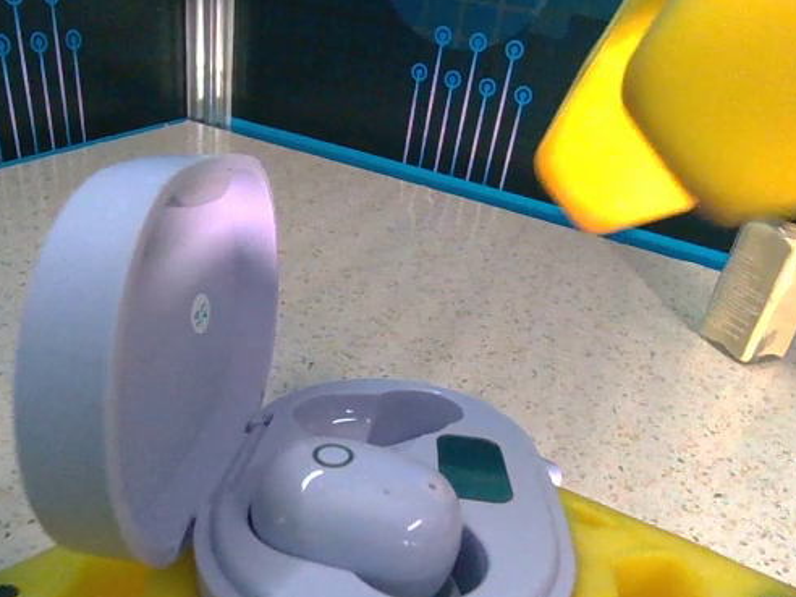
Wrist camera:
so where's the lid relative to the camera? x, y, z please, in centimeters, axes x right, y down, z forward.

-2.2, 0.3, 6.2

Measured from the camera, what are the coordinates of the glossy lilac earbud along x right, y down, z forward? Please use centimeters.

-0.2, 1.9, 5.8

